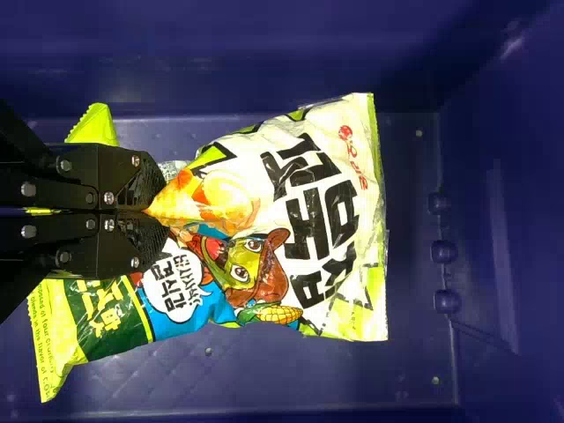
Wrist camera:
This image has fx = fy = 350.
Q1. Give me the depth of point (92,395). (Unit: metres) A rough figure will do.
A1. That's 0.22 m.

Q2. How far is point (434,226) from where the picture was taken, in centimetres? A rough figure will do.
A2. The camera is 23 cm from point (434,226).

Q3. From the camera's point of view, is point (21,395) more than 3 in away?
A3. Yes.

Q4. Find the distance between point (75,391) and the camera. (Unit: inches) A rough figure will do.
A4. That's 9 in.

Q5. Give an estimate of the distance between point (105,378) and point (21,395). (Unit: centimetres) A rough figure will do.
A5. Looks like 5 cm.

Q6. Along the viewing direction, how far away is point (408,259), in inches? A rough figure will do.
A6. The camera is 9 in from point (408,259).

